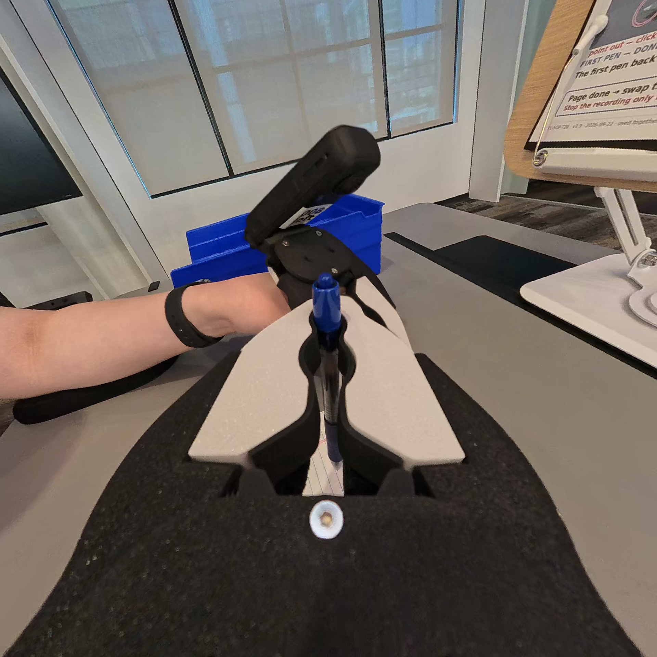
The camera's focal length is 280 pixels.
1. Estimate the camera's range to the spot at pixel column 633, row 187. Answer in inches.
7.5
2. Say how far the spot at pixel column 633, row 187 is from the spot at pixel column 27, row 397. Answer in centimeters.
58.3
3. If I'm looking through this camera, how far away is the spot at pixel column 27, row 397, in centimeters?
30.7
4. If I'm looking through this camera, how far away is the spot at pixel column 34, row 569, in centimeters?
18.4
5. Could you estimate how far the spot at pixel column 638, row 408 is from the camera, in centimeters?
18.9
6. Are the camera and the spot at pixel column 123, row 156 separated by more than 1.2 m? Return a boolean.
true
